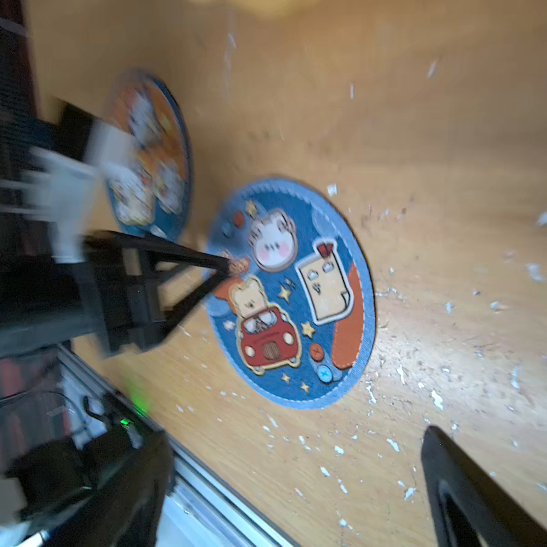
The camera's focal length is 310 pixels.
Q1. How much more forward travel do the fingers need to be level with the coaster seen at [291, 312]? Report lengths in mm. Roughly is fine.
A1. 142

